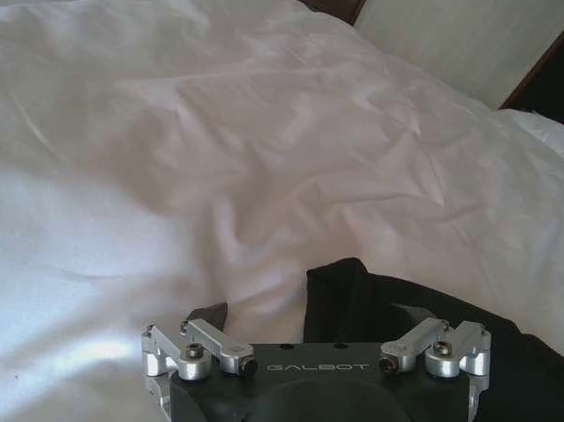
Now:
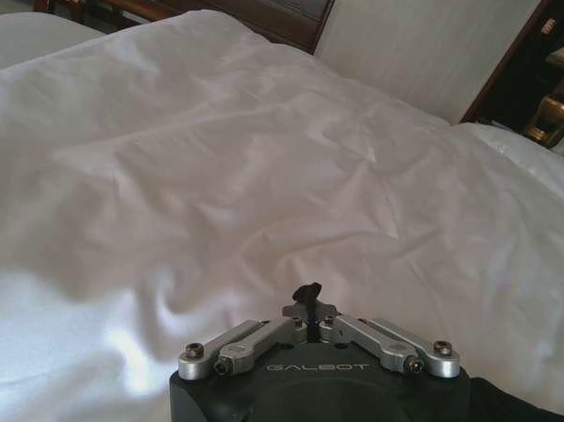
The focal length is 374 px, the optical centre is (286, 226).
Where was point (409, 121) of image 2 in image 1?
[451, 100]
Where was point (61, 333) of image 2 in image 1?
[136, 240]
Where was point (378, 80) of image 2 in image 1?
[415, 63]
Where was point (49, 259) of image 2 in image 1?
[124, 171]
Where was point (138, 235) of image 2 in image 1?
[201, 164]
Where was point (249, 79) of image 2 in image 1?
[294, 42]
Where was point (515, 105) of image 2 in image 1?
[558, 98]
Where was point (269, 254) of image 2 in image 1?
[321, 201]
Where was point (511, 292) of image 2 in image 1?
[555, 269]
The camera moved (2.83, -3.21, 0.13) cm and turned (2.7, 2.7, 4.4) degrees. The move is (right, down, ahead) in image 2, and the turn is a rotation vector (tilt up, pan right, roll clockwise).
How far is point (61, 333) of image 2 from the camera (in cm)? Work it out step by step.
Match in image 1: (136, 240)
Lens distortion: small
Without the rotation = (136, 240) rotated by (-2.7, -2.7, -4.4) degrees = (117, 271)
Shift in y = 271 - 333 = -62 px
Pixels from centre = 271 - 226 = 45 px
Depth = (focal length × move down - pixels from centre × move ahead) / shift = (374 × (-3.21) - 45 × 0.13) / (-62) = (-1200.54 - 5.85) / (-62) = -1206.39 / (-62) = 19.5 cm
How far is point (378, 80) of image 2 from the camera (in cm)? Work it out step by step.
Match in image 1: (415, 63)
Lens distortion: small
Without the rotation = (415, 63) rotated by (-2.7, -2.7, -4.4) degrees = (382, 77)
Shift in x = 382 - 378 = 4 px, too small to triangulate
Estimated depth ≈ 325.4 cm
